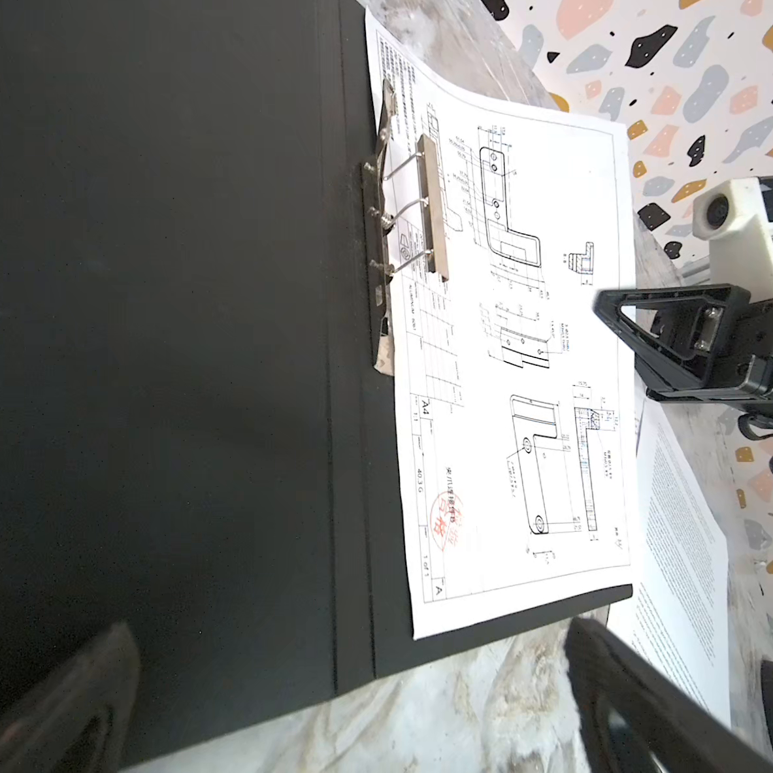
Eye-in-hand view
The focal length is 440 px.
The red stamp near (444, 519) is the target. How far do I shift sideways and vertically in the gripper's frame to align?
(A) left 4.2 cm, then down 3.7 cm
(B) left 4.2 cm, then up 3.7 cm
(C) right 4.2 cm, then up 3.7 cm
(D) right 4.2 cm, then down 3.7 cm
(D) right 4.2 cm, then down 3.7 cm
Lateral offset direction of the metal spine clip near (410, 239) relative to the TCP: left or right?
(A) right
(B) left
(A) right
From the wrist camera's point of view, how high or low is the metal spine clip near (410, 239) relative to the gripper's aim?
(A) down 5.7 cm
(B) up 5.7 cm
(B) up 5.7 cm
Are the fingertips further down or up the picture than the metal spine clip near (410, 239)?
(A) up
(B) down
(B) down
